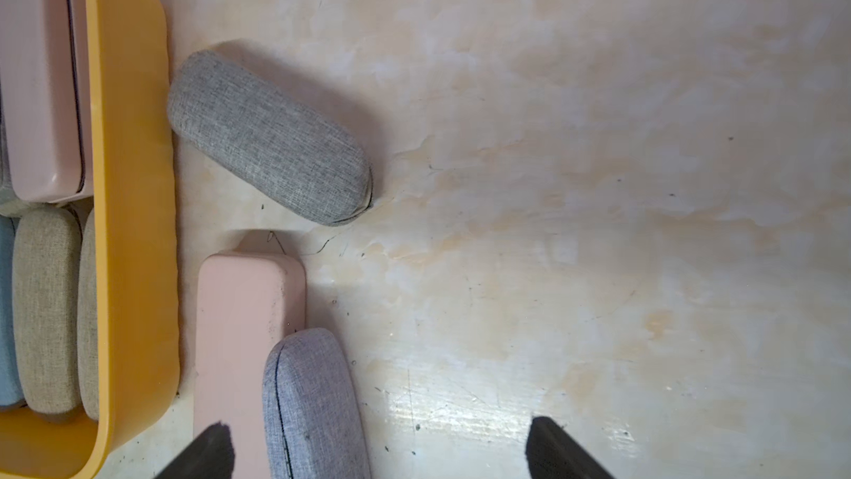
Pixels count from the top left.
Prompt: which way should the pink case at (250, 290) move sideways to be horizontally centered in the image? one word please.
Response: right

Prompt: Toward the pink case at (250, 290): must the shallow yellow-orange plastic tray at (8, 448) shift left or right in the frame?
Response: right

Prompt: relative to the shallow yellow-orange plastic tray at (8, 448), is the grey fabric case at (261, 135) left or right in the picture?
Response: right

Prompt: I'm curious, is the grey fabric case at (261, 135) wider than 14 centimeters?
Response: no

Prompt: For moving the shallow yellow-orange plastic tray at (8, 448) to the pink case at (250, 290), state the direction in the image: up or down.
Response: up

